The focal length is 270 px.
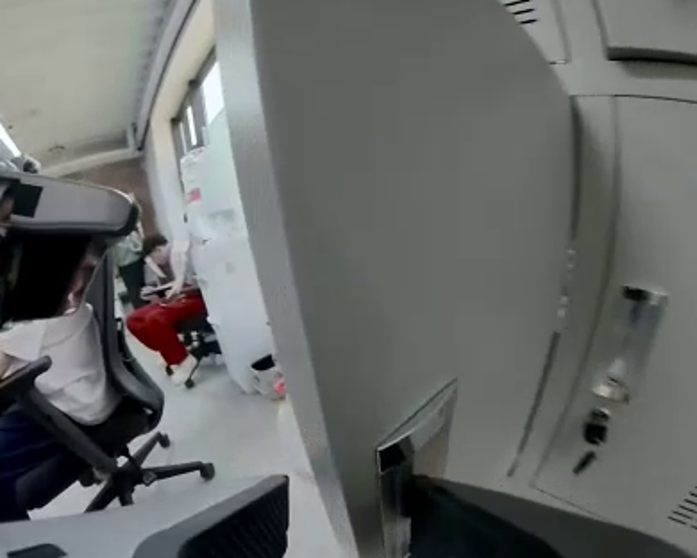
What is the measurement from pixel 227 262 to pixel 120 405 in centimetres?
82.8

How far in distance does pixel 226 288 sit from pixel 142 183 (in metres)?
3.77

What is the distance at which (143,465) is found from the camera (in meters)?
0.87

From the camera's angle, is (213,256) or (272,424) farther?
(213,256)

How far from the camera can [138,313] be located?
59.45 inches

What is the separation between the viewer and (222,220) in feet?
4.43

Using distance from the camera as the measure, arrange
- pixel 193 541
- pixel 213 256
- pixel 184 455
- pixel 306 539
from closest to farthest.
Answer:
pixel 193 541 < pixel 306 539 < pixel 184 455 < pixel 213 256

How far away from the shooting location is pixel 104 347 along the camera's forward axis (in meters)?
0.62

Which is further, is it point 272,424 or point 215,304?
point 215,304

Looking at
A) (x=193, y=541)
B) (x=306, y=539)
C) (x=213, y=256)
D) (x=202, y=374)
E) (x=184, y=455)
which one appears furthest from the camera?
(x=202, y=374)

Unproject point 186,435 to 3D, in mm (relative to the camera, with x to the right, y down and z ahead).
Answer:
(-833, 752, 1087)

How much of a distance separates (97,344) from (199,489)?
0.67 m

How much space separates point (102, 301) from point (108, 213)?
29.45 inches

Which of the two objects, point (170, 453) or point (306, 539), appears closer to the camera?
point (306, 539)

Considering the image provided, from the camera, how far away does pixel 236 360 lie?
4.487ft

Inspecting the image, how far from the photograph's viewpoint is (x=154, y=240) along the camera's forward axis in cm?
218.2

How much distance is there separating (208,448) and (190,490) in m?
0.25

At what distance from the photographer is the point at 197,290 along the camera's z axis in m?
1.70

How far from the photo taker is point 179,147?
10.564ft

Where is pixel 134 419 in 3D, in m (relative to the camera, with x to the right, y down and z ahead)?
(-0.694, 0.411, 0.648)

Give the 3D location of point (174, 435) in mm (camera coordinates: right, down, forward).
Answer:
(-917, 763, 1091)

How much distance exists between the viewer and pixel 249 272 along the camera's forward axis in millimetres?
1361

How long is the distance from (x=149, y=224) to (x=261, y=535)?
15.894ft
